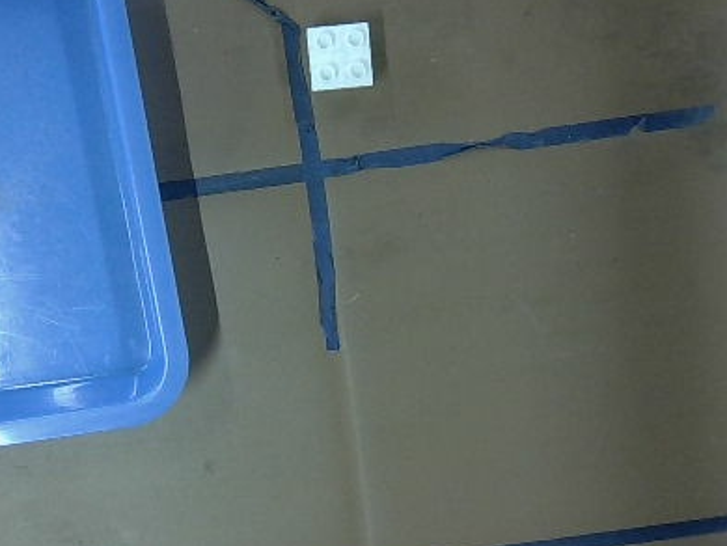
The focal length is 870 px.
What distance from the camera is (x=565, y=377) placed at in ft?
1.637

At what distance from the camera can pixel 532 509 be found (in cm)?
51.1

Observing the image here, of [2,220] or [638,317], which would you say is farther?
[638,317]

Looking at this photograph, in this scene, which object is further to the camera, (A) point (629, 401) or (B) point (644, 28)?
(A) point (629, 401)

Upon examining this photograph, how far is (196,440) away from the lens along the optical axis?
0.490 metres

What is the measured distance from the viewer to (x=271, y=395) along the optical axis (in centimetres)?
48.9

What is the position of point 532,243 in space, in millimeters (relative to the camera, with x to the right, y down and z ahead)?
(93, -16, 484)

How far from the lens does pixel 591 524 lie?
51.5cm

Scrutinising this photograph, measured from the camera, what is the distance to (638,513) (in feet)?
1.693

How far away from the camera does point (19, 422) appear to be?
0.451m

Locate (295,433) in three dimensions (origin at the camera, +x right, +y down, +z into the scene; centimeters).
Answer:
(-3.9, 9.2, 49.3)

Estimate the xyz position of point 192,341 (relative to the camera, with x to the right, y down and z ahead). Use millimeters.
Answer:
(-96, 39, 480)

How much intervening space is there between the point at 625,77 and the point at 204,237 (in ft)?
0.797

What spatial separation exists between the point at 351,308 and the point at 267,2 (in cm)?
17.0

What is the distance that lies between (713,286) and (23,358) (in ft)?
1.273

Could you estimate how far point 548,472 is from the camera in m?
0.508

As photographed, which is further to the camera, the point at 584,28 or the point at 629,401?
the point at 629,401

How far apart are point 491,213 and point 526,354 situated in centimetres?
8.4

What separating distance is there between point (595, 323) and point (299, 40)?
227 mm

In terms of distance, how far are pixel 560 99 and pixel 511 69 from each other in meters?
0.031

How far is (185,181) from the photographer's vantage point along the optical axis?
46.5 cm
